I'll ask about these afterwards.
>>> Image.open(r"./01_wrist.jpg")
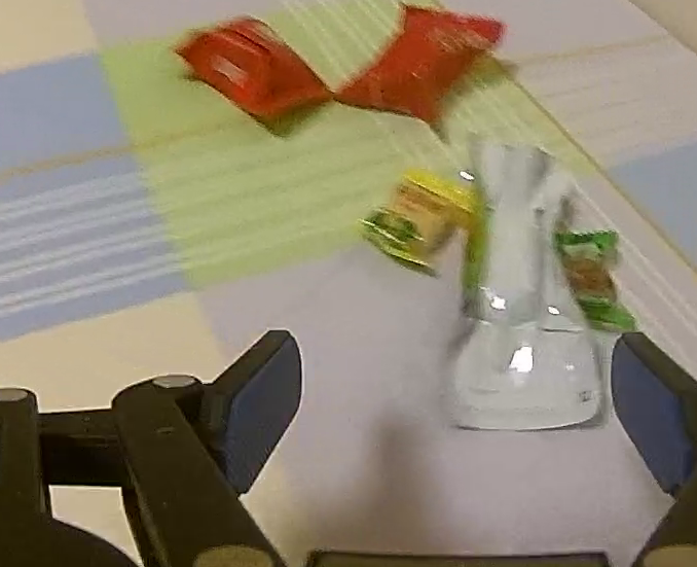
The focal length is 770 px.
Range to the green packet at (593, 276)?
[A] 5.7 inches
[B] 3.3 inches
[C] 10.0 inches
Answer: [C] 10.0 inches
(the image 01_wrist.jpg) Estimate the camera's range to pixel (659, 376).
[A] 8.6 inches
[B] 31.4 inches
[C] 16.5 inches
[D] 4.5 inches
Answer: [D] 4.5 inches
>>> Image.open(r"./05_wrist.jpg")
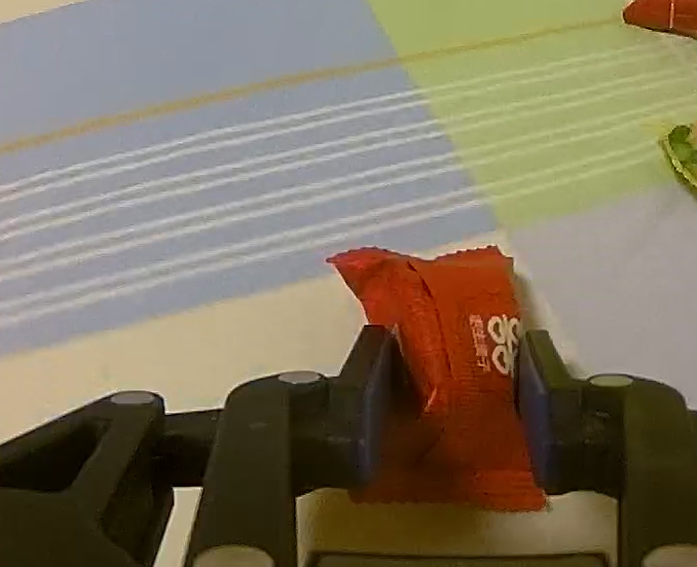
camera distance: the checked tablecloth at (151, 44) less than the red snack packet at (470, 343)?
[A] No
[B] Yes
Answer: [A] No
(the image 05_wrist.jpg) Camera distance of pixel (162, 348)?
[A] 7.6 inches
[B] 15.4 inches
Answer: [A] 7.6 inches
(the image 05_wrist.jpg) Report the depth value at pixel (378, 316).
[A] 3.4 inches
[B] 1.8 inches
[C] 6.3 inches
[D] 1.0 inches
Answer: [C] 6.3 inches
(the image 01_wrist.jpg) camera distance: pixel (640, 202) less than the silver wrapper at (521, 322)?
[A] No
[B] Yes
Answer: [A] No
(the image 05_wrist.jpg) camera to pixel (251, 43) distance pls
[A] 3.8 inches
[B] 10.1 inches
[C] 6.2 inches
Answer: [B] 10.1 inches
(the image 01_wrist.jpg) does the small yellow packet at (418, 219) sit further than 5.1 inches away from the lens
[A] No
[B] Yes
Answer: [B] Yes
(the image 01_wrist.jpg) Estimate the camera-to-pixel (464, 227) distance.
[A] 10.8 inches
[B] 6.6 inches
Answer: [A] 10.8 inches
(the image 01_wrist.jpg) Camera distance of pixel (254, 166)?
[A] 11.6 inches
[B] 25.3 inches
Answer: [A] 11.6 inches
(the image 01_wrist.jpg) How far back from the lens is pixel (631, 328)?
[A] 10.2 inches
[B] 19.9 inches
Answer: [A] 10.2 inches
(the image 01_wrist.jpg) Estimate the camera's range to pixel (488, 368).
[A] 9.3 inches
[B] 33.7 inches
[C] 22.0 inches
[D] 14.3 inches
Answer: [A] 9.3 inches
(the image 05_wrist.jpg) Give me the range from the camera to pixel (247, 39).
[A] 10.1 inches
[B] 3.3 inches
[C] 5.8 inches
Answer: [A] 10.1 inches
